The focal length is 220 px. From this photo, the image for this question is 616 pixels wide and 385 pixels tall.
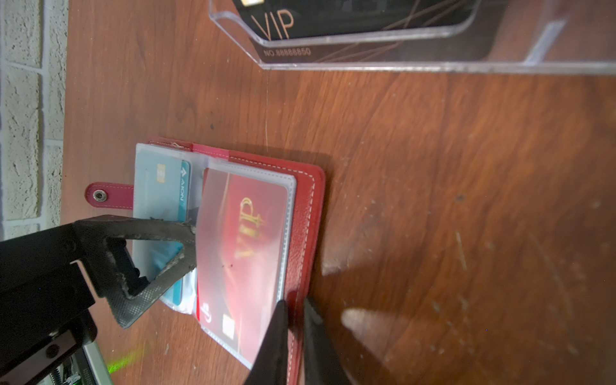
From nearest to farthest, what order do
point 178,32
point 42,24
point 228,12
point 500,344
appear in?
point 500,344
point 228,12
point 178,32
point 42,24

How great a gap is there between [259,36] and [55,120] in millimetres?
541

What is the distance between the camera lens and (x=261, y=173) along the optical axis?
9.6cm

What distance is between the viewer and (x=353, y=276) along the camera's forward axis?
8.5 cm

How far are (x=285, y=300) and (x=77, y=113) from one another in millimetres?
407

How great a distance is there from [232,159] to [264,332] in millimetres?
80

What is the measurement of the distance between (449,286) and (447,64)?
64 millimetres

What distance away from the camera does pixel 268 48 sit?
0.093 metres

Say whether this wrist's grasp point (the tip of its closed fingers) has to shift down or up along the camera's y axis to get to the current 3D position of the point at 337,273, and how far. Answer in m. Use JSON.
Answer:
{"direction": "up", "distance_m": 0.018}

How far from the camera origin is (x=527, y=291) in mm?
59

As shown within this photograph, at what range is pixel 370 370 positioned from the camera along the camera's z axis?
8.2 cm

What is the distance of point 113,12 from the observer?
223mm

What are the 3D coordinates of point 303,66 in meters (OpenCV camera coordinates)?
(0.004, -0.050, 0.095)

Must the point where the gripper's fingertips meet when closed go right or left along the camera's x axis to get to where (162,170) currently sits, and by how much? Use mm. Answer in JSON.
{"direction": "left", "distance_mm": 79}

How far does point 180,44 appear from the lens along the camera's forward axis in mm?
152

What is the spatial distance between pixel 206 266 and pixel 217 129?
0.074 meters

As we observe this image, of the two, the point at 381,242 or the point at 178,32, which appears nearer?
the point at 381,242

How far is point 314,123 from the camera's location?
94mm

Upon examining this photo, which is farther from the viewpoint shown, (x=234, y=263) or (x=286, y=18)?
(x=234, y=263)

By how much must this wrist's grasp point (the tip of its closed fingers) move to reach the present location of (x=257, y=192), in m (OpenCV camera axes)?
(-0.016, -0.048, 0.003)

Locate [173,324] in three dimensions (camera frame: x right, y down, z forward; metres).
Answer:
(-0.093, 0.099, 0.167)

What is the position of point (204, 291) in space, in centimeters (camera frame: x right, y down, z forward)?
(-5.0, 5.3, 11.9)

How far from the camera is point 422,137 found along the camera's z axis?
0.071 m

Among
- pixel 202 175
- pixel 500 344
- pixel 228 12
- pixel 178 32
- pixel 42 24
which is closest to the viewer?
pixel 500 344

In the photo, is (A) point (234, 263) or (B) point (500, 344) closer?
(B) point (500, 344)

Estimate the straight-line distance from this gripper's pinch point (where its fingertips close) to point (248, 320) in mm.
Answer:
25
